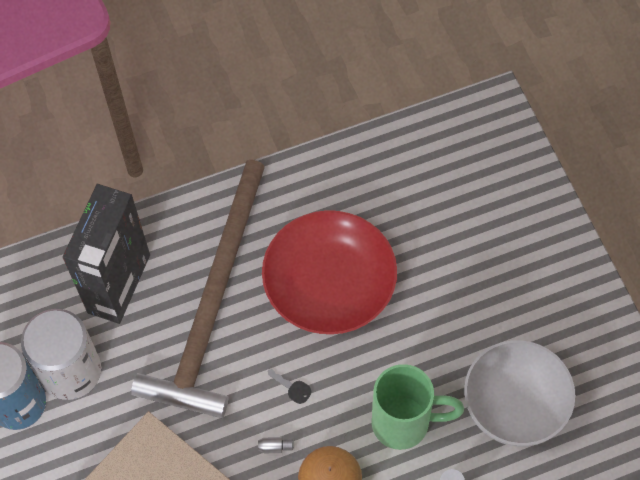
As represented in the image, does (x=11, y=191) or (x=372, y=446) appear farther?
(x=11, y=191)

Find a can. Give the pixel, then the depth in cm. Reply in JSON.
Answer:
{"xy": [61, 354], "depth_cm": 153.4}

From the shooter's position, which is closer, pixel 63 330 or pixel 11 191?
pixel 63 330

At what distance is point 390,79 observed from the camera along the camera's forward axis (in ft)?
8.301

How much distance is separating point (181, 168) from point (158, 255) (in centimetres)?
77.0

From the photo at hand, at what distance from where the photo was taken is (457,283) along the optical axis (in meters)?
1.683

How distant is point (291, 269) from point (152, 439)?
27.7 centimetres

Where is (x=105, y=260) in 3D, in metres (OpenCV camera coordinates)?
(-0.238, 0.023, 1.533)

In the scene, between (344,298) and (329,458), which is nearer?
(329,458)

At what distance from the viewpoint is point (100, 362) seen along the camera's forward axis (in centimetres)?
163.7

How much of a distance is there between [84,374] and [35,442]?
0.105m

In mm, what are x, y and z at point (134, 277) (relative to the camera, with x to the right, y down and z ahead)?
(-223, 45, 1665)

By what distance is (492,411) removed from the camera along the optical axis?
1.609 meters

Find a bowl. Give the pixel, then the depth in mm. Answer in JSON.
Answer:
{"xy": [329, 272], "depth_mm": 1687}

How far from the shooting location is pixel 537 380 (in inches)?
63.83

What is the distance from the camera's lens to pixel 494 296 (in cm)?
167.5

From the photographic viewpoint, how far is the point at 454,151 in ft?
5.774

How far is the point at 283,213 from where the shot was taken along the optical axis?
5.664 feet

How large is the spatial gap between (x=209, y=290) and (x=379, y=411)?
0.276 meters
